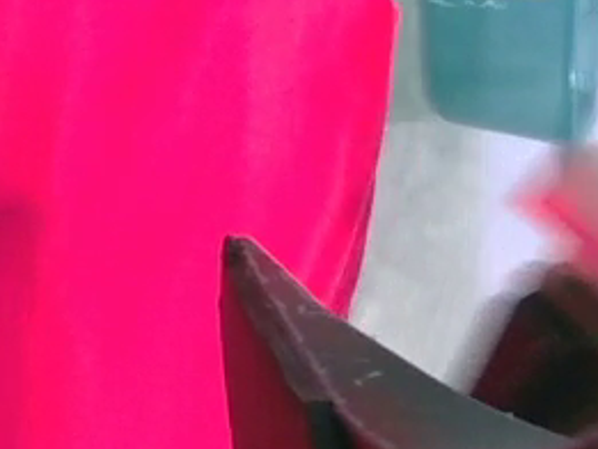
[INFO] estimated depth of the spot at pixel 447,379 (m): 0.68
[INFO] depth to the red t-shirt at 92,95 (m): 0.19
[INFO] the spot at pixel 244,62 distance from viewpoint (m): 0.25
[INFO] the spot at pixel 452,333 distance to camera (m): 0.69
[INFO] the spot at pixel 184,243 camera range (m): 0.23
